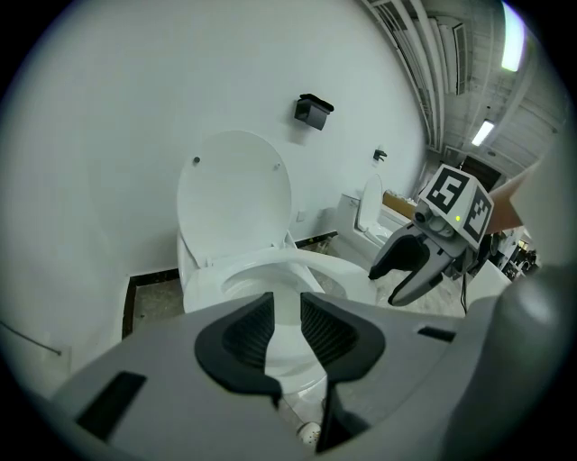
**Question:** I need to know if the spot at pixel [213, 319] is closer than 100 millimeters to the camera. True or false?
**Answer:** True

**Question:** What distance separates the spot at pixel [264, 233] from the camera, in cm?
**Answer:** The depth is 49.0 centimeters.

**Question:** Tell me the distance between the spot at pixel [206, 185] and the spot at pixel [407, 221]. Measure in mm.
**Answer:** About 2042 millimeters, straight-line.

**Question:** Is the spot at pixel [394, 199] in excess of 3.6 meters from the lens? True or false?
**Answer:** False

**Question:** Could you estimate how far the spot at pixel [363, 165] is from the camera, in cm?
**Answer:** Somewhere near 124.9 centimeters.

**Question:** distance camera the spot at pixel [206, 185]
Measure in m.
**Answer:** Estimated at 0.334 meters.

